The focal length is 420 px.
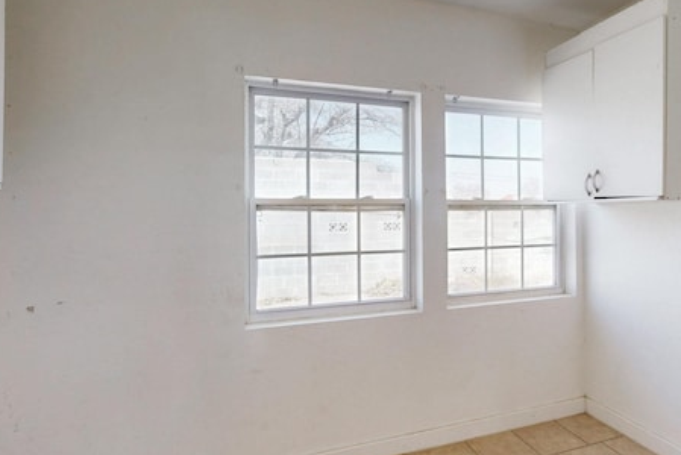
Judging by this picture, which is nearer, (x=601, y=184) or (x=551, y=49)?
(x=601, y=184)

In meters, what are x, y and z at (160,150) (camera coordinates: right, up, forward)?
(-0.81, 0.35, 1.99)

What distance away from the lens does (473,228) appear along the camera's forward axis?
2.49m

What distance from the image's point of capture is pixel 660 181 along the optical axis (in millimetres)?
1663

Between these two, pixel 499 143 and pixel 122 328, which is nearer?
pixel 122 328

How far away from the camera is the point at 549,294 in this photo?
8.57 ft

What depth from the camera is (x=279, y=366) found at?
215cm

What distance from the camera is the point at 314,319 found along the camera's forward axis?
222cm

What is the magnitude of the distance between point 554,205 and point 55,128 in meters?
2.76

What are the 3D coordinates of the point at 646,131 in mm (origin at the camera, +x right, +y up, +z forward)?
(1398, 439, 1721)

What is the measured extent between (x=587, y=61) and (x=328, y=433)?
7.84 feet

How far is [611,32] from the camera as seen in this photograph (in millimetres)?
1880

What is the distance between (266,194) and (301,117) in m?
0.45

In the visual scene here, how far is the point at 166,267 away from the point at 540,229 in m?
2.22

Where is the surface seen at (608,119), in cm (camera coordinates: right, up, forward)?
(136, 55, 193)

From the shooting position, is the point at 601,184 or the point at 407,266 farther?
the point at 407,266

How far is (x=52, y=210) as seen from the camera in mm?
1920

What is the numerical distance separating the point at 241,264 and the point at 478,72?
5.63ft

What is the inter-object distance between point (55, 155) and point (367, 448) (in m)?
2.03

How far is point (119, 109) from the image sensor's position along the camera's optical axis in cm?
195

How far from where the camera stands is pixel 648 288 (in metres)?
2.15
